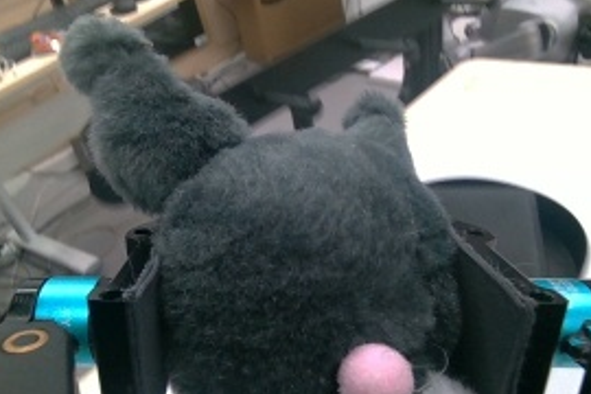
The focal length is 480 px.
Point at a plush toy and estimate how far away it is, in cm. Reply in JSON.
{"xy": [305, 244], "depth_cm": 8.0}
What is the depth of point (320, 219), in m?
0.081
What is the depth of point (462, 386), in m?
0.086
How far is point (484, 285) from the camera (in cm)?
8.1
